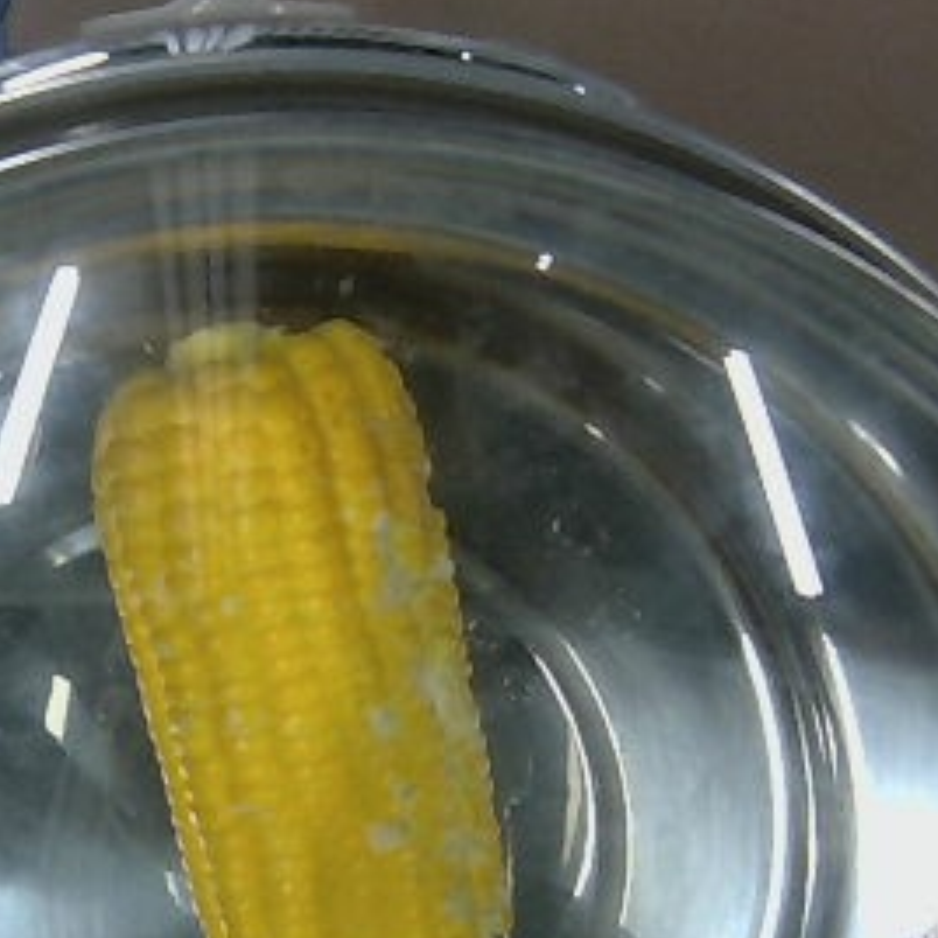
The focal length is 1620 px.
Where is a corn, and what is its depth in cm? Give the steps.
Pixel: (271, 526)
Endpoints: (149, 717), (465, 638)
Span in pixels = √((465 − 149)² + (717 − 638)²) = 326 px
True span ≈ 4.8 cm
Depth = focal length × true span / span in pixels = 1620 × 4.8 / 326 = 23.9 cm
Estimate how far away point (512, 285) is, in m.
0.207
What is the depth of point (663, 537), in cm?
25.4
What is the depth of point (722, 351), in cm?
19.8
